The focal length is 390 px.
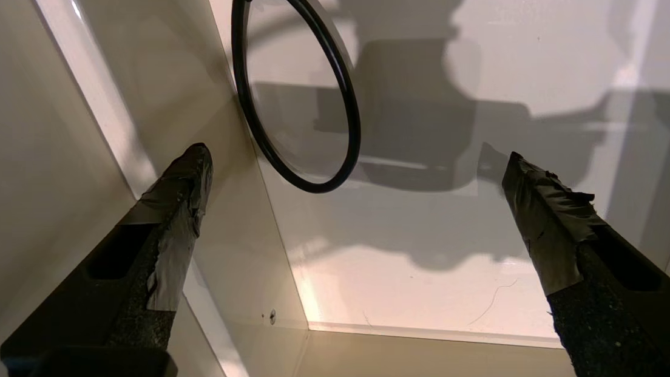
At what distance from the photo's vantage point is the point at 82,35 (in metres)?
0.101

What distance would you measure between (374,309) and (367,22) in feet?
0.516

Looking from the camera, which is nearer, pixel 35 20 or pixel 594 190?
pixel 35 20

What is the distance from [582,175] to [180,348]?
0.176 metres

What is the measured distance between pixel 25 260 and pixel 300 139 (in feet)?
0.366

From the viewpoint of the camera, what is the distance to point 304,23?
151mm

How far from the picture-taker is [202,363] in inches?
6.35

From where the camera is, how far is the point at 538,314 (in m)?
0.207

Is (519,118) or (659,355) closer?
(659,355)

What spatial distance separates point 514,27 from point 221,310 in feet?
0.504

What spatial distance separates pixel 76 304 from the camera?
0.067 m

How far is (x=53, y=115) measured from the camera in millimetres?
102

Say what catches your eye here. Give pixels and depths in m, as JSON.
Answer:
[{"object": "drawer floor", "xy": [420, 271], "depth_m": 0.207}]

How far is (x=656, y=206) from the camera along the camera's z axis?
0.162 meters

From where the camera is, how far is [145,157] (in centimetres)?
12.1

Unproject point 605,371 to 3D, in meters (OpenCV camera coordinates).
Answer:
(0.054, 0.036, 0.078)

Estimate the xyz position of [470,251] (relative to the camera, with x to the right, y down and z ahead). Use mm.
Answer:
(67, 31, 194)

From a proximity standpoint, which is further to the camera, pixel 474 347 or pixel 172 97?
pixel 474 347
